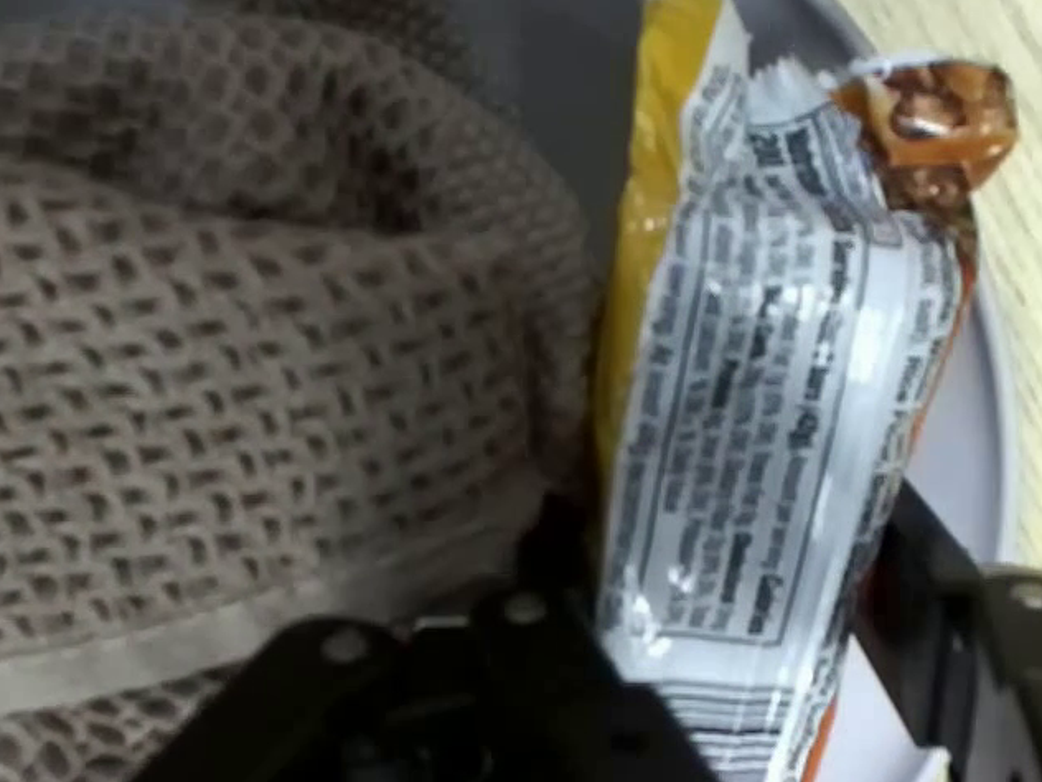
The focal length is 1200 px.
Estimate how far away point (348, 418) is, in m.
0.13
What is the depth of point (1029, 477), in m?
0.21
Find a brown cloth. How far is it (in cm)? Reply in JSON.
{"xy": [5, 357], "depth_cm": 13.1}
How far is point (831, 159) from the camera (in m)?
0.13
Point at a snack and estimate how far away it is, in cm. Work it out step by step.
Position in the image: (797, 225)
Edge pixels: (598, 357), (909, 448)
Apparent size = sqrt((909 - 598)**2 + (448 - 357)**2) = 324 px
Actual size ~ 3.6 cm
Depth = focal length * actual size / apparent size = 1200 * 3.6 / 324 = 13.3 cm
